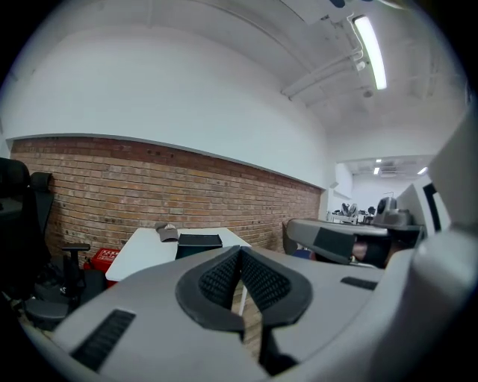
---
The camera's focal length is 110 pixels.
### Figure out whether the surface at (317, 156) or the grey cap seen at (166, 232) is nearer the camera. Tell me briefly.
The closer one is the grey cap seen at (166, 232).

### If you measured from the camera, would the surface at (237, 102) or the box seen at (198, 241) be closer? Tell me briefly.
The box seen at (198, 241) sits closer.

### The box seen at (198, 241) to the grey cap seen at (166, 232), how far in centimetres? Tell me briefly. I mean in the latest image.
They're about 26.9 cm apart.

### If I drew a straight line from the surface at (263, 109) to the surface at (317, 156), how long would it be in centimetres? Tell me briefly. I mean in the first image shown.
The distance is about 156.8 cm.

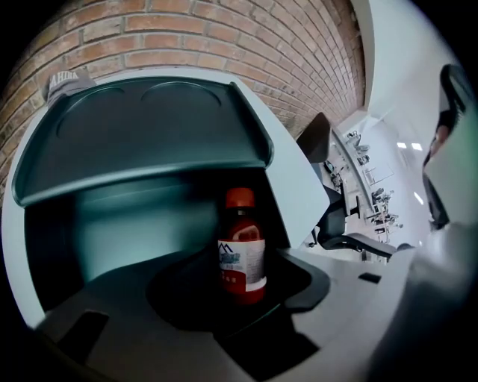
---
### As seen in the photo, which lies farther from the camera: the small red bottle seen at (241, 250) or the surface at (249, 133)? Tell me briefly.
The farther one is the surface at (249, 133).

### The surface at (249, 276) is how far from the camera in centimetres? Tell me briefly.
Maybe 7.5 cm.

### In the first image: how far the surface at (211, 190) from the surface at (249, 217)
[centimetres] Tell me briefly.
It comes to 55.0 cm.

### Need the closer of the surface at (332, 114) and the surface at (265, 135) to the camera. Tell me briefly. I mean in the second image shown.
It's the surface at (265, 135).

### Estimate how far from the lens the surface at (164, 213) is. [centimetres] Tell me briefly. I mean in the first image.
Looks like 84.0 cm.

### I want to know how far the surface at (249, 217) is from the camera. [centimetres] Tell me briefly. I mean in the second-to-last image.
I'd estimate 129.6 cm.

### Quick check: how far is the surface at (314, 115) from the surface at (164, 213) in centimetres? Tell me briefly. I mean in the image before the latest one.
Around 339.7 cm.

